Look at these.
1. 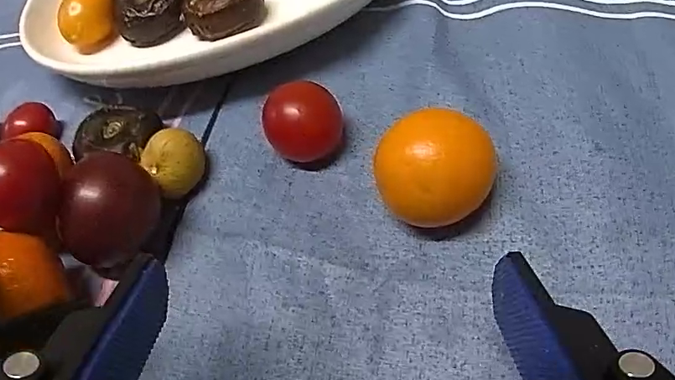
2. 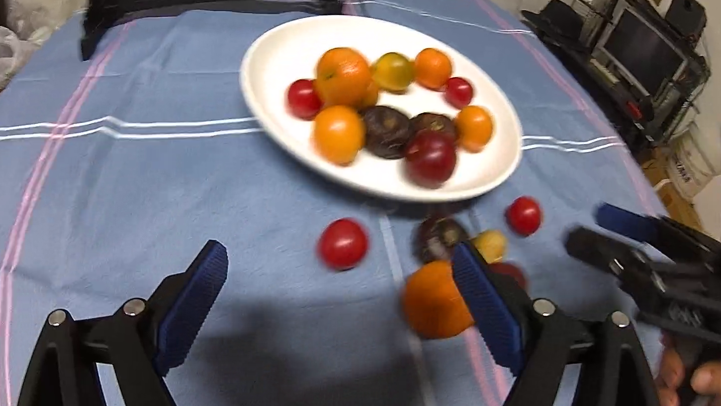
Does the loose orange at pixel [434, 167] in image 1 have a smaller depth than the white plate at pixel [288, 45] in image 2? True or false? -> true
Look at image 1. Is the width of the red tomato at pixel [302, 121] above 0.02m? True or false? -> true
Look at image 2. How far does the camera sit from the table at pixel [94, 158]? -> 0.187m
